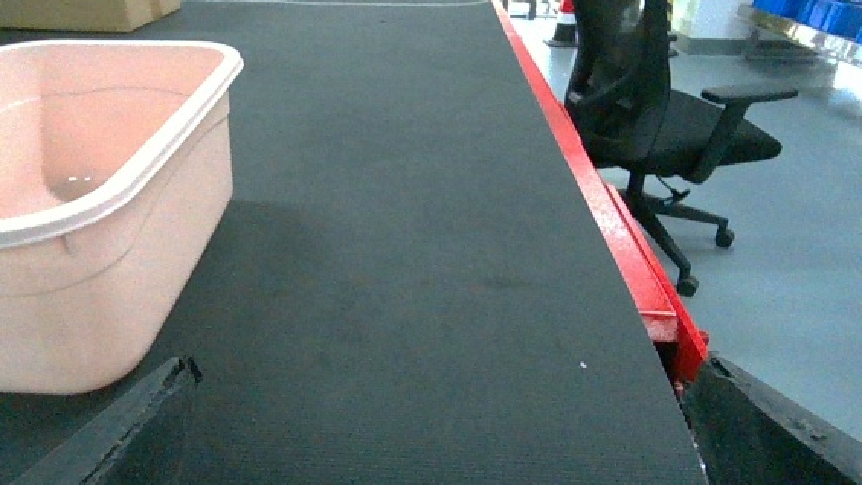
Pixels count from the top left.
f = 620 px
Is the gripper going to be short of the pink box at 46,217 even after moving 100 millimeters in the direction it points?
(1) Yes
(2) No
(1)
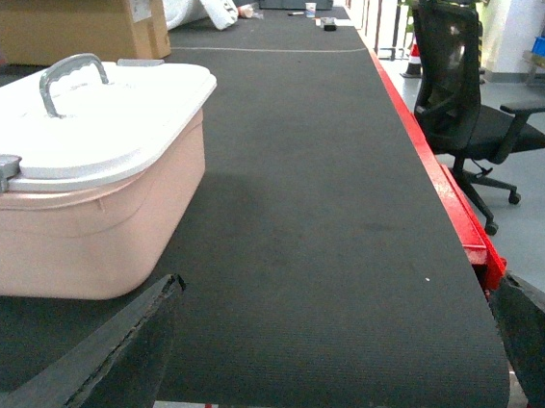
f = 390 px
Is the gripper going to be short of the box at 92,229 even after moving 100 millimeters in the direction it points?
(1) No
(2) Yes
(2)
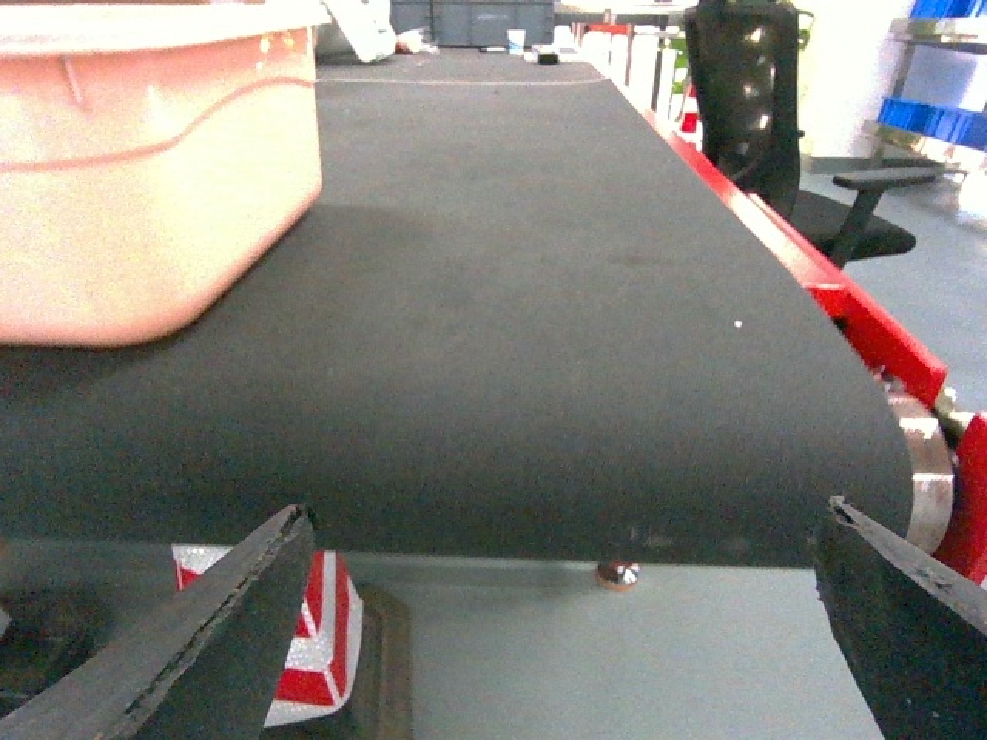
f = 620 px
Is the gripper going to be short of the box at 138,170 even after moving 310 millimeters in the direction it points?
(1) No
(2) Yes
(1)
